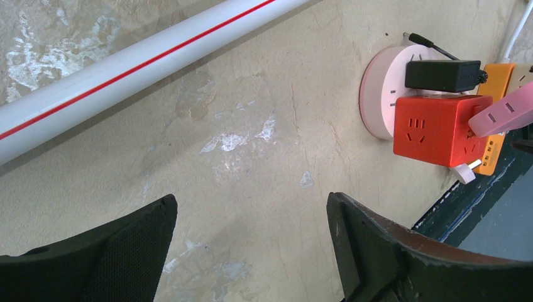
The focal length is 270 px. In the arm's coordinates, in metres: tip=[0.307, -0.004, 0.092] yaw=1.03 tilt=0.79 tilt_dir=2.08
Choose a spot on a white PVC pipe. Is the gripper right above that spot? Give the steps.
White PVC pipe: at (63, 103)
Where the gripper would land: (214, 165)
Offset right in the picture ≈ -0.091 m
Offset up in the picture ≈ 0.049 m
Picture right, in the arm's axes = (cos(yaw), sin(yaw)) = (cos(1.03), sin(1.03)) = (0.515, 0.857)
Picture up, in the arm's axes = (-sin(yaw), cos(yaw)) = (-0.857, 0.515)
Move = offset right * picture right + offset up * picture up = -0.091 * (0.515, 0.857) + 0.049 * (-0.857, 0.515) = (-0.089, -0.053) m
New position = tip + move = (0.307, -0.004) + (-0.089, -0.053) = (0.218, -0.057) m
Distance to move = sqrt((-0.089)^2 + (-0.053)^2) = 0.104 m
Lined up (within 0.02 m)? 0.104 >= 0.02, so no
